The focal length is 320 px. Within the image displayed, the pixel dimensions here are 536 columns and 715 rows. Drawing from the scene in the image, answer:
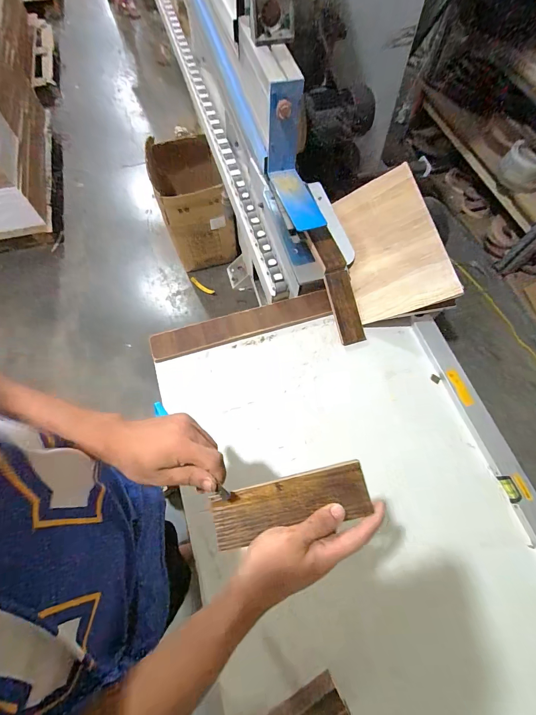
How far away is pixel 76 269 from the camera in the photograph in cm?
205.1

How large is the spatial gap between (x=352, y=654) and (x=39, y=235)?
241.2 centimetres

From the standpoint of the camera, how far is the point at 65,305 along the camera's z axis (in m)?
1.91

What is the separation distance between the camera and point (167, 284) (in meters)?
1.92

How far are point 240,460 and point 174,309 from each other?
1.37 meters

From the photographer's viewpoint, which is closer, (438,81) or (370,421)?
(370,421)

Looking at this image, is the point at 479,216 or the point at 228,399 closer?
the point at 228,399

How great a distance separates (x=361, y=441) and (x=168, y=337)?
1.733 ft

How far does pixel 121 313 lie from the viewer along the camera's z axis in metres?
1.92

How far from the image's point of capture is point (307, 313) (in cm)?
83.7

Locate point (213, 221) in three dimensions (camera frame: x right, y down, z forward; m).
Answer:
(-0.279, -0.691, 1.626)

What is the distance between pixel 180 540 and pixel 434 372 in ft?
2.36

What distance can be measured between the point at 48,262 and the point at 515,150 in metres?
2.77

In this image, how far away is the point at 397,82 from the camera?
107.5 cm

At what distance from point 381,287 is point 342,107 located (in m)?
0.63

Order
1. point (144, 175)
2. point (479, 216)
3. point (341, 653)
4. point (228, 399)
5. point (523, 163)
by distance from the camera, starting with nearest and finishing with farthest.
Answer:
point (341, 653)
point (228, 399)
point (523, 163)
point (479, 216)
point (144, 175)

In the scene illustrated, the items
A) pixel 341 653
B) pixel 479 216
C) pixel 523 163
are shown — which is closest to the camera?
pixel 341 653

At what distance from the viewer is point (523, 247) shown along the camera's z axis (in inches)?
70.94

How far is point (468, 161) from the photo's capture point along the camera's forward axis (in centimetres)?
195.7

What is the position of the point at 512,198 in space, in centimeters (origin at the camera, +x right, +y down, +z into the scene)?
(138.2, -89.7, 180.3)

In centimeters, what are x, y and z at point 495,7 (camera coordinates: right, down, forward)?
(111.2, -171.0, 156.1)

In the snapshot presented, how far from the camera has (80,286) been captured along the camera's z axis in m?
2.01
